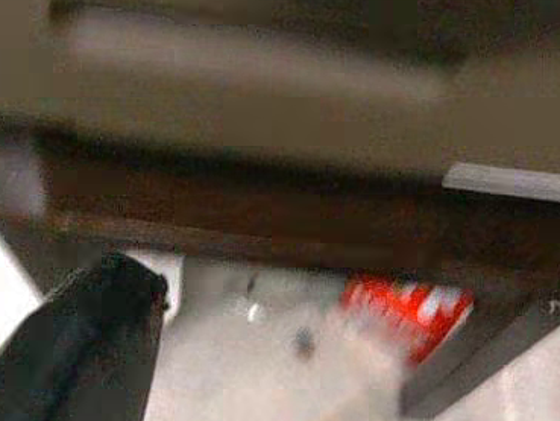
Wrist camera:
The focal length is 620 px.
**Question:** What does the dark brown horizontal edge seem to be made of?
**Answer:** It looks like wood, though the blur makes it hard to be certain.

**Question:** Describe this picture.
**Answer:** A blurry, tilted close-up shows a dark brown edge running across the view, with a black gripper-like shape at lower left and a red and white object on a pale surface beyond.

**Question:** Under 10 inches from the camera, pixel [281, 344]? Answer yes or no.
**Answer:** No.

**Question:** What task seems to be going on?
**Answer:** Unclear; perhaps moving near a piece of furniture

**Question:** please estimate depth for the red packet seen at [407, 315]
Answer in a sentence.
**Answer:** From the viewpoint of this photo, the red packet seen at [407, 315] is 25.9 inches away.

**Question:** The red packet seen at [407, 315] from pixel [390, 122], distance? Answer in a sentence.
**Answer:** Taking depth into account, the red packet seen at [407, 315] and pixel [390, 122] are 18.7 inches apart.

